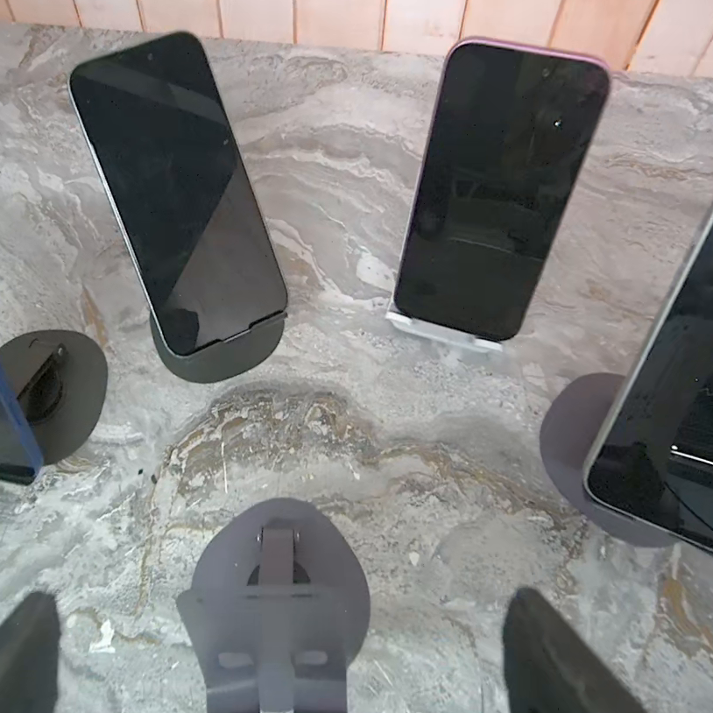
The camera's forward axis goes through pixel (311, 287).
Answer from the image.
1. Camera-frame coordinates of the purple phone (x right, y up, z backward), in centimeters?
(11.0, 4.8, -28.8)
